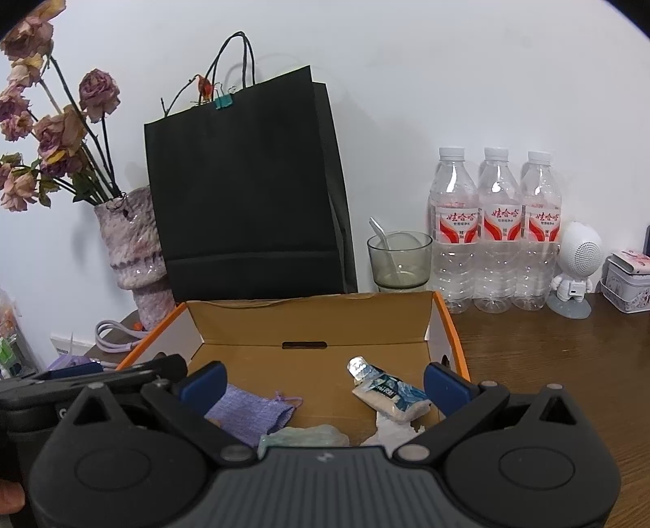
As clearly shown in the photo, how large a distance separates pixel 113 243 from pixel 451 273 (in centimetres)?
49.4

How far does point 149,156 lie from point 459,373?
0.430 metres

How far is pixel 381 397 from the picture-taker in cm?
26.1

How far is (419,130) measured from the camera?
0.347m

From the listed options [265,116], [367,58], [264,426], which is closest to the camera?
[264,426]

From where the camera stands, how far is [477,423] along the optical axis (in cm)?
6.5

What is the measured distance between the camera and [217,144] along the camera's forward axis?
0.310 m

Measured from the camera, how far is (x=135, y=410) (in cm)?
7.1

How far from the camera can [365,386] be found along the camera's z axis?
0.275m

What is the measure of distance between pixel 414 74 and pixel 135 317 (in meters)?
0.653

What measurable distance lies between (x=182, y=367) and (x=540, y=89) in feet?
1.705

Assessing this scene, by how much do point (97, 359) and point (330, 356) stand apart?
0.404 metres

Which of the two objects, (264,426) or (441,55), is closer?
(264,426)

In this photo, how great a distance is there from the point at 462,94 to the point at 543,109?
126 millimetres

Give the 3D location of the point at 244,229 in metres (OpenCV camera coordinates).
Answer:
(-0.097, -0.075, 0.343)

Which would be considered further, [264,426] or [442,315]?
[442,315]

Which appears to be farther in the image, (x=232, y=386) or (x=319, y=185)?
(x=232, y=386)

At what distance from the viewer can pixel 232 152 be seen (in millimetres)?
309

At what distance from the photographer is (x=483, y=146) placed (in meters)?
0.335

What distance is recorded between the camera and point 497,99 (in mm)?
296

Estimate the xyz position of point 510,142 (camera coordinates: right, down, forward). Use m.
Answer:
(0.253, -0.206, 0.320)

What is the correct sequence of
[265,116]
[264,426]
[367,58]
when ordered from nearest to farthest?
[264,426], [265,116], [367,58]

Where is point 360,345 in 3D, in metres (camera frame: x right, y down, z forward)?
(0.042, 0.064, 0.365)
